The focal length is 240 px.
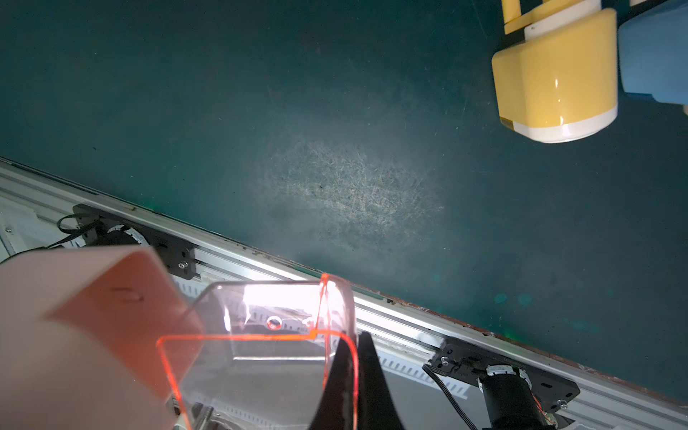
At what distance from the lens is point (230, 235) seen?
0.358m

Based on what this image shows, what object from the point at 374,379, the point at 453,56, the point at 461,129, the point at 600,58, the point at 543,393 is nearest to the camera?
the point at 374,379

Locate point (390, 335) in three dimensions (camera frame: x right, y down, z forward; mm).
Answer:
(61, 183, 377)

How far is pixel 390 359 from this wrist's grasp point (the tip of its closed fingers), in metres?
0.358

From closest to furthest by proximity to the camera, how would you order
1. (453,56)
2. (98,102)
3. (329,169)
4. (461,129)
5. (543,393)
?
(453,56), (461,129), (329,169), (98,102), (543,393)

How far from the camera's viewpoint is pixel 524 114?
172 millimetres

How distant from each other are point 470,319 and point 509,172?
7.76 inches

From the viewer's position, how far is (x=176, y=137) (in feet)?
1.007

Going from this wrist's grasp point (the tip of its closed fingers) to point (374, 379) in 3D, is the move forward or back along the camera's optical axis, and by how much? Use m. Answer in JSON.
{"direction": "back", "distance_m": 0.020}

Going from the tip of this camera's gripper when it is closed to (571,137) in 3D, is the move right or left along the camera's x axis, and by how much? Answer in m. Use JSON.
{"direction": "right", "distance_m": 0.139}

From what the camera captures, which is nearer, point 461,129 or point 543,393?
point 461,129

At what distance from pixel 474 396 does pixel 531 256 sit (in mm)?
210

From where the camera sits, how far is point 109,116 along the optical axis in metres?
0.314

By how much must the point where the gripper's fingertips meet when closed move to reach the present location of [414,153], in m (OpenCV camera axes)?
(0.066, -0.106, 0.160)

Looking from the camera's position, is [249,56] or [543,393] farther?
[543,393]

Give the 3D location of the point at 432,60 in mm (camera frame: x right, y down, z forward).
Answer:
(73, -126, 219)

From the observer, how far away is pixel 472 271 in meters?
0.300

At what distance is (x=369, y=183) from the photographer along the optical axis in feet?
0.917

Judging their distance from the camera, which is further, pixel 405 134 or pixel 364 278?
pixel 364 278

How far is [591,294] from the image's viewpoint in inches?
11.07

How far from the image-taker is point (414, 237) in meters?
0.298

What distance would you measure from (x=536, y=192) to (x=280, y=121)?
28.1cm

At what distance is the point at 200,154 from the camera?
0.310 metres

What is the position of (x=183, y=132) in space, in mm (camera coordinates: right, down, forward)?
(-210, -90, 301)

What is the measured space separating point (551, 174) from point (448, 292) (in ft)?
0.568

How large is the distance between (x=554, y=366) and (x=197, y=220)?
21.41 inches

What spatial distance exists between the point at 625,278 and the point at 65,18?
0.681 metres
